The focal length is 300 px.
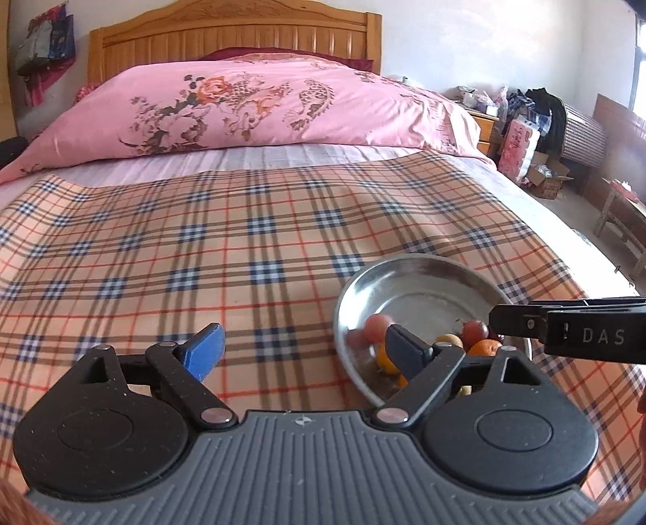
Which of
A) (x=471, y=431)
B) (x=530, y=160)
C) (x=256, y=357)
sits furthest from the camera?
(x=530, y=160)

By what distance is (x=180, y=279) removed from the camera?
331mm

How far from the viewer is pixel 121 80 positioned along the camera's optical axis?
62.9 centimetres

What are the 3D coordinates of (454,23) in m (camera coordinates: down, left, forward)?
(-1.772, -1.120, 1.565)

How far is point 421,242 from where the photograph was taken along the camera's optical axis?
0.380 m

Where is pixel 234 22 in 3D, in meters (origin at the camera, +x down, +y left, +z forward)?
(-1.437, 0.446, 1.396)

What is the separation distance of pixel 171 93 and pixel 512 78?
8.950ft

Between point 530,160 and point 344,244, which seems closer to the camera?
point 344,244

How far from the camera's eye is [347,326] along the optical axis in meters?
0.272

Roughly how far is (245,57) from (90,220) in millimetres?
1298

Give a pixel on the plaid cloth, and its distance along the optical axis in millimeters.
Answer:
[201, 242], 389 millimeters

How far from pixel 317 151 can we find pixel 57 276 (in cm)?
64.0

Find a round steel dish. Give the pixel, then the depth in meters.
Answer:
(403, 278), 0.329 meters

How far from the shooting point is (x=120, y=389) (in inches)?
2.43

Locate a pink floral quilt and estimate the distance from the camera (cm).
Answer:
(250, 105), 70.6 cm

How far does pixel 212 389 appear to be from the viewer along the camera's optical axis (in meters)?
0.230

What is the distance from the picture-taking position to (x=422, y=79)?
181.7 centimetres

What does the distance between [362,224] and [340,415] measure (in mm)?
376

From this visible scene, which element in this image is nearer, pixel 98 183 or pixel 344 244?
pixel 344 244

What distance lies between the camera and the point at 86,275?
0.329 m
